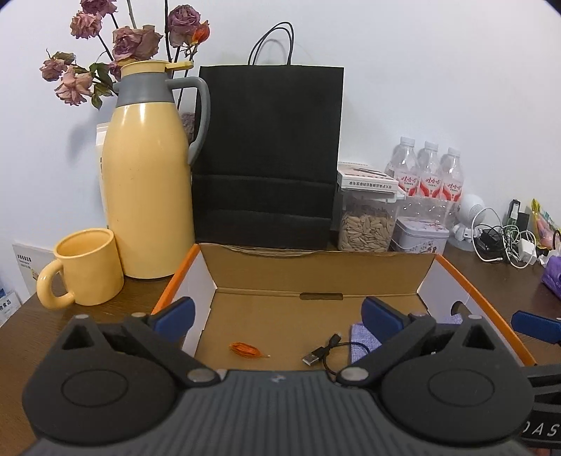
What's the distance to the yellow mug at pixel column 83, row 270 from the camera position in centimetres?
about 25.8 centimetres
Please tell me the depth of the tin at pixel column 420, row 235 as seen from the camera. Give it in centimetres.
about 43.8 centimetres
The yellow thermos jug at pixel column 147, row 182 is how far from the camera in centimetres?
about 30.5 centimetres
Length of the straight line joining the seed jar at pixel column 368, row 228 and the lilac woven cloth at pixel column 361, row 336 in centimetres?
about 23.0 centimetres
What distance is the black paper bag at pixel column 270, row 158 from the camera at in centimetres?
about 42.8 centimetres
Estimate the true distance between the open cardboard box at pixel column 315, row 263 and the yellow thermos jug at pixel column 147, row 182. Give it in centimetres.
about 24.0 centimetres
Which would the camera see as farther away: the spot at pixel column 166, row 106 or the lilac woven cloth at pixel column 361, row 336?
the spot at pixel column 166, row 106
State how much farther from the camera the seed jar at pixel column 368, row 228 is than the spot at pixel column 195, row 285. Give it in centimetres.
about 16.8 centimetres
